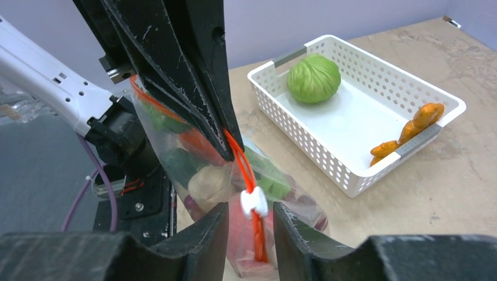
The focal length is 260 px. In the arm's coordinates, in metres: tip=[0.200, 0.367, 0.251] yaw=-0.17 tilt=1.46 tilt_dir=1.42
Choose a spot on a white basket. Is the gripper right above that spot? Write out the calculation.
White basket: at (337, 128)
Going straight down, the gripper lands: below the picture
Error right in the picture ≈ 0.129 m
Error up in the picture ≈ 0.263 m
Picture right, in the arm's axes = (cos(yaw), sin(yaw)) = (cos(-0.17), sin(-0.17)) = (0.986, -0.169)
Picture up, in the arm's axes = (-sin(yaw), cos(yaw)) = (0.169, 0.986)
Move = error right × picture right + error up × picture up = 0.129 × (0.986, -0.169) + 0.263 × (0.169, 0.986) = (0.172, 0.238) m
Target = tip + move = (0.200, 0.367) + (0.172, 0.238) = (0.372, 0.605) m
Distance to move = √(0.172² + 0.238²) = 0.294 m
Lined up (within 0.02 m)? 0.294 ≥ 0.02, so no
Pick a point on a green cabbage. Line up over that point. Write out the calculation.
Green cabbage: at (315, 77)
Going straight down, the gripper lands: below the picture
Error right in the picture ≈ 0.097 m
Error up in the picture ≈ 0.323 m
Picture right, in the arm's axes = (cos(yaw), sin(yaw)) = (cos(-0.17), sin(-0.17)) = (0.986, -0.169)
Picture up, in the arm's axes = (-sin(yaw), cos(yaw)) = (0.169, 0.986)
Move = error right × picture right + error up × picture up = 0.097 × (0.986, -0.169) + 0.323 × (0.169, 0.986) = (0.150, 0.302) m
Target = tip + move = (0.200, 0.367) + (0.150, 0.302) = (0.350, 0.669) m
Distance to move = √(0.150² + 0.302²) = 0.337 m
Already lined up (within 0.02 m)? 0.337 ≥ 0.02, so no
